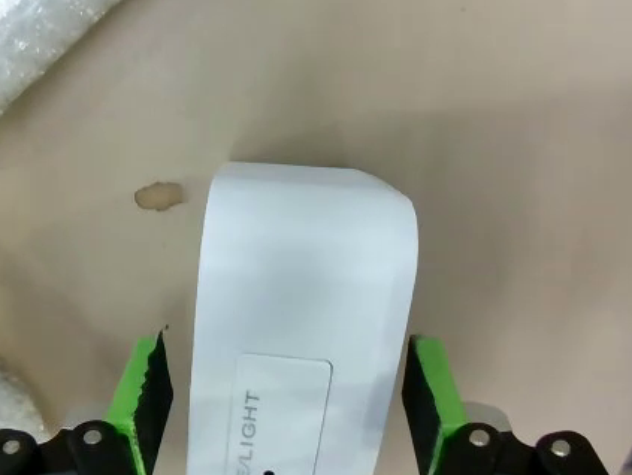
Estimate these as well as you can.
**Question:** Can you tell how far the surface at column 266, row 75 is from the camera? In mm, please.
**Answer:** approximately 168 millimeters

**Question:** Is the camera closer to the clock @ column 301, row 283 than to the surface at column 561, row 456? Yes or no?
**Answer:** no

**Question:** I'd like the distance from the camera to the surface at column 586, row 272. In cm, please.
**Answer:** approximately 20.4 centimeters

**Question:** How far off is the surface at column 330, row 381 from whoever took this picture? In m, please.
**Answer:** approximately 0.119 meters

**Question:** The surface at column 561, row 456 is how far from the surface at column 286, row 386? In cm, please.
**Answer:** approximately 6.1 centimeters

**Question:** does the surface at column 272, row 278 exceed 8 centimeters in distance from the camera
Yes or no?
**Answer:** yes

